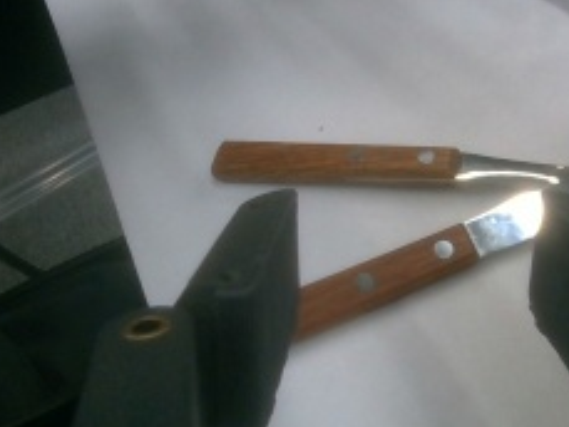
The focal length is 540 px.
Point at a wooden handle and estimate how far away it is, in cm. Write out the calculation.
Position in the image: (344, 296)
Opposite edges: (371, 259), (389, 302)
Apparent span = sqrt((389 - 371)**2 + (302 - 259)**2) = 47 px
Physical span ~ 1.5 cm
Depth = focal length * physical span / apparent span = 540 * 1.5 / 47 = 17.2 cm
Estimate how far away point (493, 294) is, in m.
0.17
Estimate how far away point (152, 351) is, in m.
0.06
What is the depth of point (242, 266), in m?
0.07
